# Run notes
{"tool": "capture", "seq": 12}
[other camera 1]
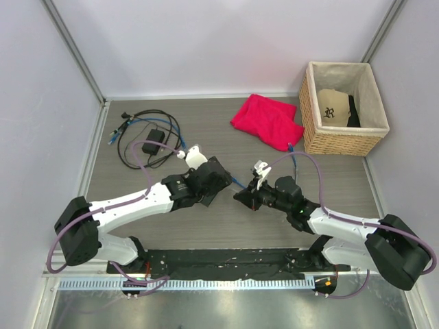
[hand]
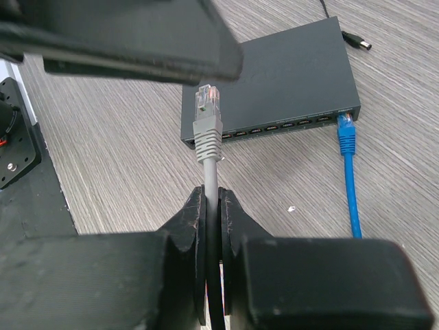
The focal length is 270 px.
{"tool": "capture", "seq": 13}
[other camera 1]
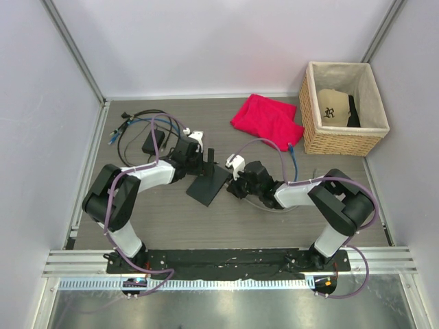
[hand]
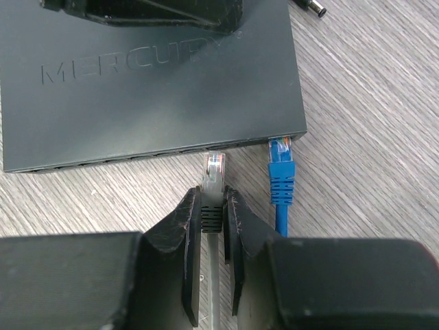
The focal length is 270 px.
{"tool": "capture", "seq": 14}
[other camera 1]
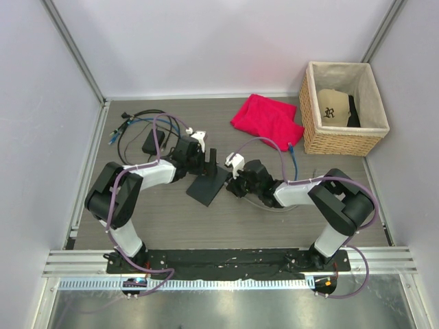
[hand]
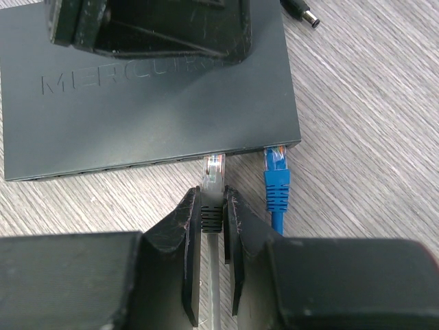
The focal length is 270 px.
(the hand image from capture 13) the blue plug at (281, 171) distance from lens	13.5 cm
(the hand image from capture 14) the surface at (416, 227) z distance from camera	14.6 cm
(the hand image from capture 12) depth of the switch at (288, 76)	24.1 cm
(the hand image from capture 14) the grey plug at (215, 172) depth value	13.8 cm
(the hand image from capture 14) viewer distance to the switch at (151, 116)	13.9 cm
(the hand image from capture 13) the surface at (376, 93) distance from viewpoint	15.0 cm
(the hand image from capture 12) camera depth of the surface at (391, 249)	3.3 cm
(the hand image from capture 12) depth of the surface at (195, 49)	9.6 cm
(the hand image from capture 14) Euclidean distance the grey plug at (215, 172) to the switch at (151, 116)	4.4 cm
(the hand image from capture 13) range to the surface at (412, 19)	15.1 cm
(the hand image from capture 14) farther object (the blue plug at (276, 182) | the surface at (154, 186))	The surface at (154, 186)
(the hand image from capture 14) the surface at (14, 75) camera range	14.8 cm
